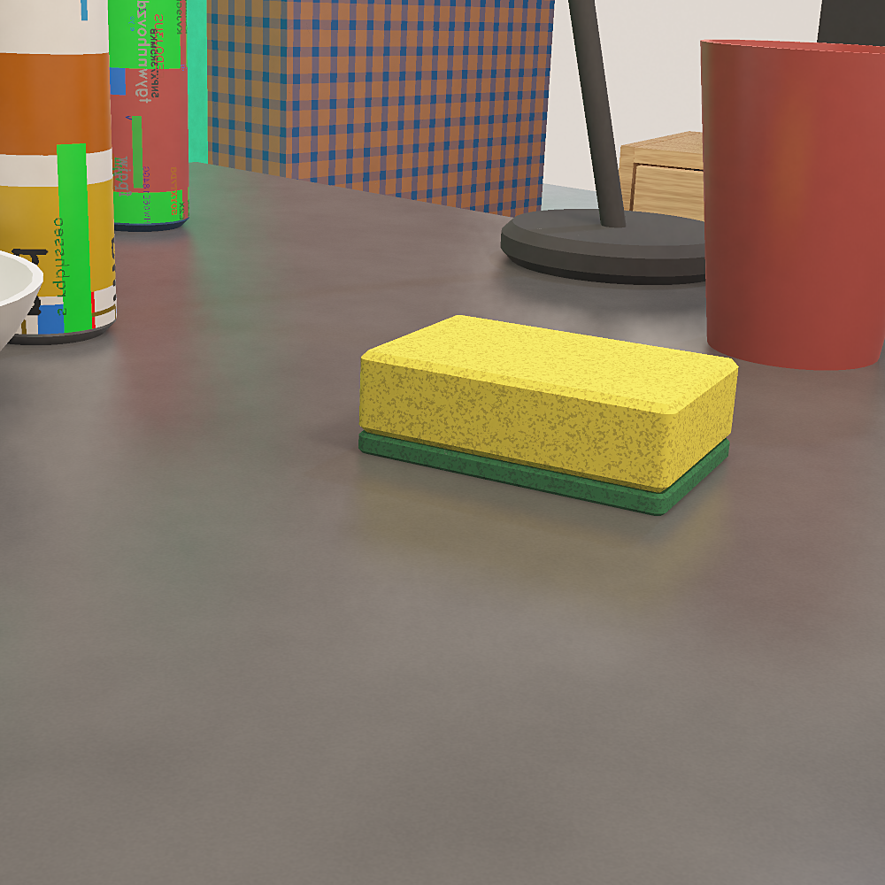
### depth check: pixel column 736, row 428 vs the sponge located at column 550, row 411, which is farther
pixel column 736, row 428

### From this vantage point, how far off is pixel column 451, row 269, in cm? Leave out the unit.
64.8

### Tell me the distance from the camera to the cup located at column 794, row 202. Give it in cm. Leave out the unit.
47.8

